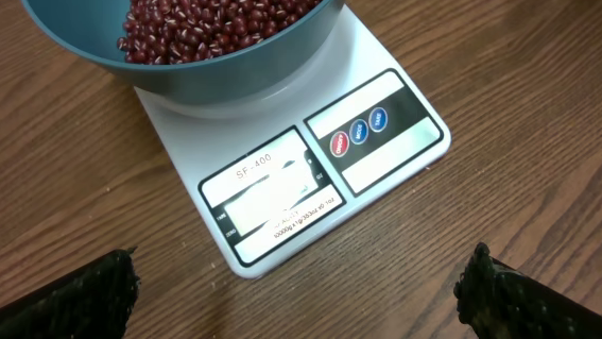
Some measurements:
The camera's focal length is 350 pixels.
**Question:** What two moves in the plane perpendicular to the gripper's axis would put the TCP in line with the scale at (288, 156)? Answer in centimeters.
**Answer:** Left by 0.9cm, down by 2.2cm.

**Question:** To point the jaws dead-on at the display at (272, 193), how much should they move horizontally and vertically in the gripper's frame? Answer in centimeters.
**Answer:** Left by 1.8cm, down by 3.8cm.

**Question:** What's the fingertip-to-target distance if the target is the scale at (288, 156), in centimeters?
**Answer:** 11.3cm.

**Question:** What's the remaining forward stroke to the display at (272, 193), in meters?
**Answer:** 0.096m.

